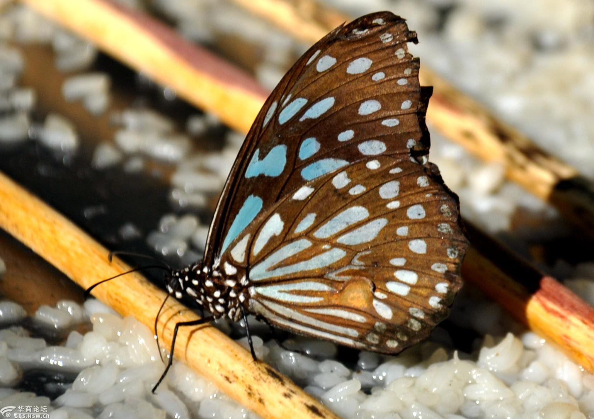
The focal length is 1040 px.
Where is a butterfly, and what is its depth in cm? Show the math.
Pixel: (336, 202)
Edges: (309, 335), (383, 12)
Size in the image = √((383 − 309)² + (335 − 12)²) = 331 px
Actual size ≈ 5.0 cm
Depth = focal length × actual size ÷ size in the image = 1040 × 5.0 ÷ 331 = 15.7 cm
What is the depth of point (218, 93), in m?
0.21
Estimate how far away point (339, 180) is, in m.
0.16
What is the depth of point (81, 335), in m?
0.17
